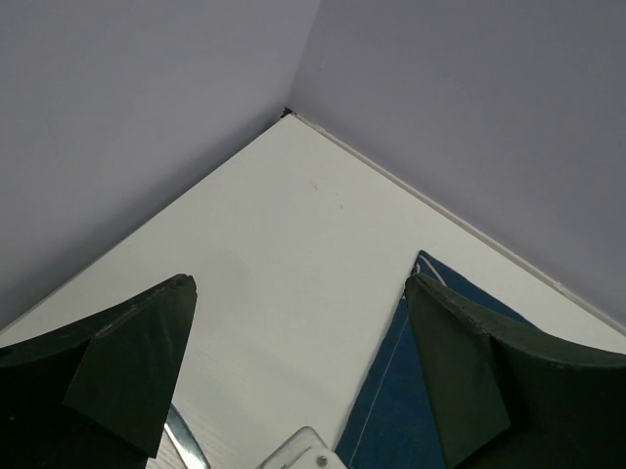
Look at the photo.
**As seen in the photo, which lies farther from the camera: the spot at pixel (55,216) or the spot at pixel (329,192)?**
spot at pixel (329,192)

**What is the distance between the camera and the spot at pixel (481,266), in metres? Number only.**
0.649

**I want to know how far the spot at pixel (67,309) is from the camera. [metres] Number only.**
0.371

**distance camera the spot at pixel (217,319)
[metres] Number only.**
0.422

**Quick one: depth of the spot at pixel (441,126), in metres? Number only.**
0.638

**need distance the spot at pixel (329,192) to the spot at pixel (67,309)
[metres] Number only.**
0.391

